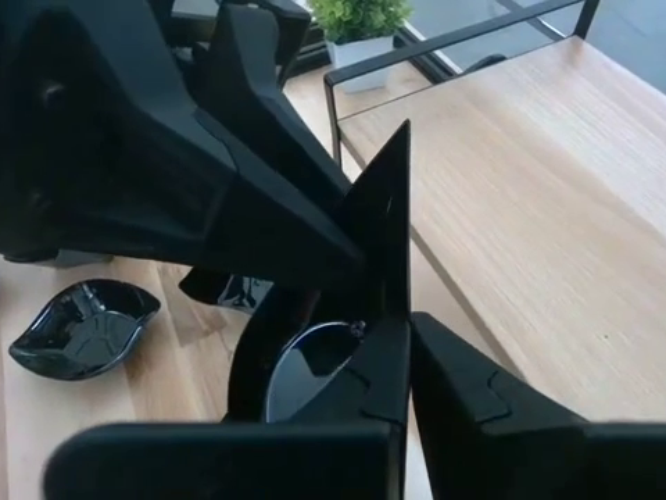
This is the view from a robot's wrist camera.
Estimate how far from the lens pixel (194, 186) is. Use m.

about 0.10 metres

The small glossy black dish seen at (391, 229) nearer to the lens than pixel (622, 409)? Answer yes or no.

yes

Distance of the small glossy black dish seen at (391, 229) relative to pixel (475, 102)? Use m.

about 0.21 metres

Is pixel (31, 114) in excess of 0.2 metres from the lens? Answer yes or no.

no

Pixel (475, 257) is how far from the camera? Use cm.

about 21 centimetres

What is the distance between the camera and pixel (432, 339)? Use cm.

about 9 centimetres

